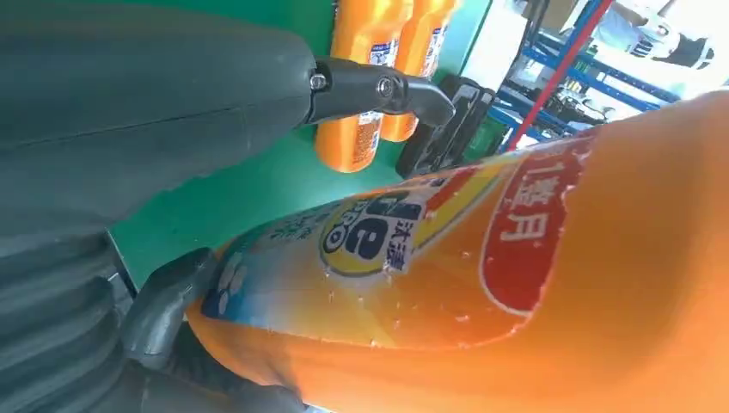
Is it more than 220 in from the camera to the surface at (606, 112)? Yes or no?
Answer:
no
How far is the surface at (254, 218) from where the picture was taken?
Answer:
Maybe 482 mm.
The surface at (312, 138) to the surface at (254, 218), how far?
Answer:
Just about 129 mm.
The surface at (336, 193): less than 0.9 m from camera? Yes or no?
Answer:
yes
